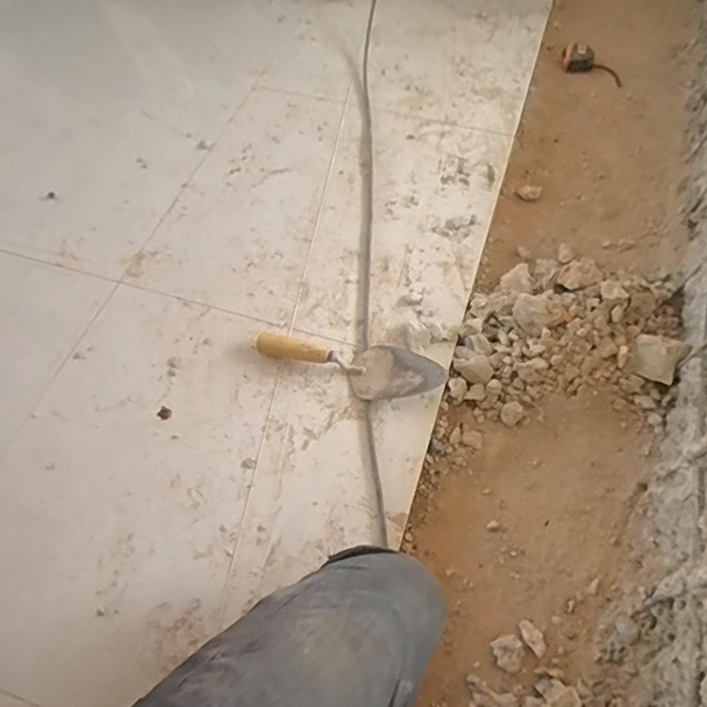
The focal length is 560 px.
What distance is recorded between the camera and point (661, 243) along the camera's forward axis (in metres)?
1.041

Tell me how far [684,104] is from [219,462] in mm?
1231

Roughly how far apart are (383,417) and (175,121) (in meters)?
0.782

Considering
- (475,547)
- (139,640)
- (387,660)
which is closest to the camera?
(387,660)

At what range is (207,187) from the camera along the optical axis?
1104 millimetres

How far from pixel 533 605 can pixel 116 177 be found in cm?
106.7

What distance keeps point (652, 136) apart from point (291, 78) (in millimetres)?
794

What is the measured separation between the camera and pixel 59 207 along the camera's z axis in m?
1.111

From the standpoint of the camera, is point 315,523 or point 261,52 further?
point 261,52

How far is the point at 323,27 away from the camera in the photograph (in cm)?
138.3

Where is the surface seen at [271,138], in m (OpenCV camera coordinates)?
(-0.172, -0.449, 1.178)

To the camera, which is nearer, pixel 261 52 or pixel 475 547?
pixel 475 547

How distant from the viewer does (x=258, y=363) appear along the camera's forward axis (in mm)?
903

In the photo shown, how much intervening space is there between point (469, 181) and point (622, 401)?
20.17 inches

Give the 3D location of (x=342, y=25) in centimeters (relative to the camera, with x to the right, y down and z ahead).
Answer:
(-2.8, -80.1, 138.2)

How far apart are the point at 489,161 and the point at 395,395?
0.571m

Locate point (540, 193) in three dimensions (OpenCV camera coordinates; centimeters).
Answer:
(37.1, -31.8, 111.4)

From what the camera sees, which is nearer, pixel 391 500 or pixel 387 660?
pixel 387 660

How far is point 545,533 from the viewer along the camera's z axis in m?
0.780

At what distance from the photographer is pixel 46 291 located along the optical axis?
104.8 cm

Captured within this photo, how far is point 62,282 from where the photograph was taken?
1.036 m

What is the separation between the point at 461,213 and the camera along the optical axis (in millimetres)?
1059

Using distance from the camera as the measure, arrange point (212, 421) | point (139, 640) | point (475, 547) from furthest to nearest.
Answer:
point (212, 421) > point (475, 547) > point (139, 640)
